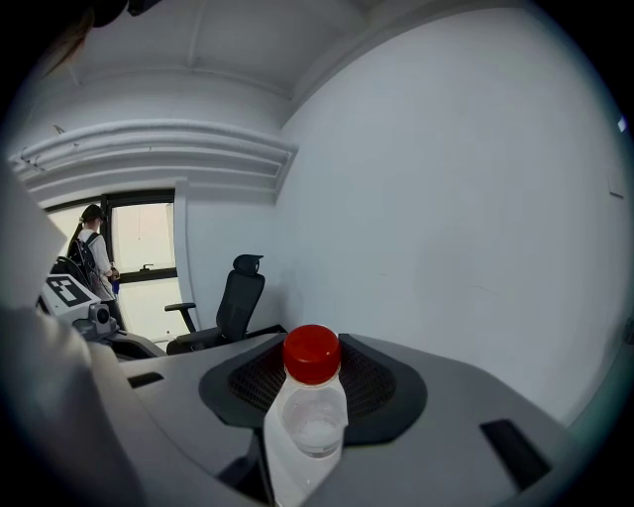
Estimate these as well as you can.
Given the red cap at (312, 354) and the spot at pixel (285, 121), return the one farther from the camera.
The spot at pixel (285, 121)
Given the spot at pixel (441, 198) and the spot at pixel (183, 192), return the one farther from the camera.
The spot at pixel (183, 192)
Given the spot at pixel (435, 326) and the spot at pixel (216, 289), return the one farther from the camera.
The spot at pixel (216, 289)
